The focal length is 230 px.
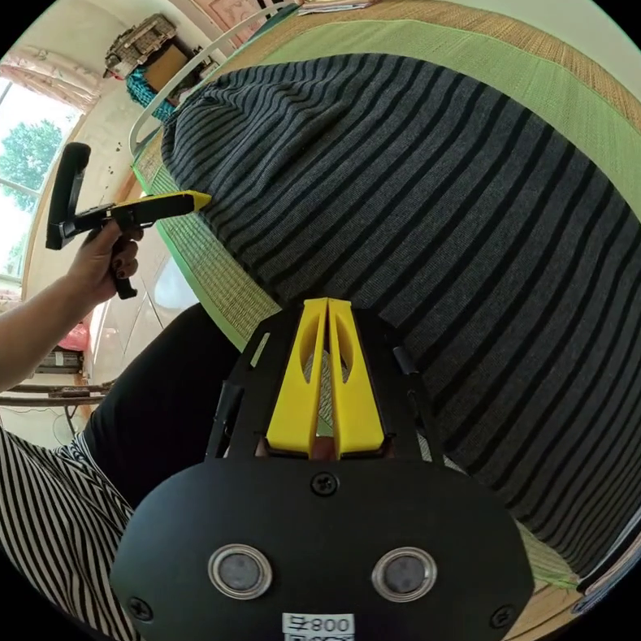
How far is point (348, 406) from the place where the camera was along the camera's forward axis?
0.070m

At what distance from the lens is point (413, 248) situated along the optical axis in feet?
0.429

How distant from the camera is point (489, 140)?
0.106m

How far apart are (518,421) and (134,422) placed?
28.9 cm

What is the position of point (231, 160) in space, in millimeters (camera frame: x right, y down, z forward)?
(-96, -167, 195)

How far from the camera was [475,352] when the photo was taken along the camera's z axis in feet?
0.362

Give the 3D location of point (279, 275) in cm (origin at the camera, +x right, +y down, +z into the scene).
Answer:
(-3.0, -3.3, 16.3)

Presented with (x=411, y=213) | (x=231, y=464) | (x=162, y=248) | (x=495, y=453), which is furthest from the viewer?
(x=162, y=248)

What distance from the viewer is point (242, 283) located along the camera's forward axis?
184 mm

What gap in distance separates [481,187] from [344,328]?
0.448ft

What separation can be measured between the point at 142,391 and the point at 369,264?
0.728ft

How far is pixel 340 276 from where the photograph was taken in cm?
14.6

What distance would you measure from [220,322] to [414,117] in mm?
237

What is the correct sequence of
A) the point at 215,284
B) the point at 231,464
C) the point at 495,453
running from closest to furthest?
1. the point at 231,464
2. the point at 495,453
3. the point at 215,284

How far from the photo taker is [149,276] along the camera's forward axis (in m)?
0.998

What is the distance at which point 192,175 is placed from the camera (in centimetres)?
21.1

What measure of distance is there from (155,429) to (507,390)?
26.5 cm

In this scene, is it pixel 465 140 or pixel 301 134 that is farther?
pixel 301 134

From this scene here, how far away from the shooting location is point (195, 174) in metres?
0.210

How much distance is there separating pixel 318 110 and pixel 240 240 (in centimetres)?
14.9

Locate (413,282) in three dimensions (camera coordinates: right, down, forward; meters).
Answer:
(0.056, -0.023, 0.129)

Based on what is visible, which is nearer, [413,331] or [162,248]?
[413,331]

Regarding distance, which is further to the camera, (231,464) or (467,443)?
(467,443)
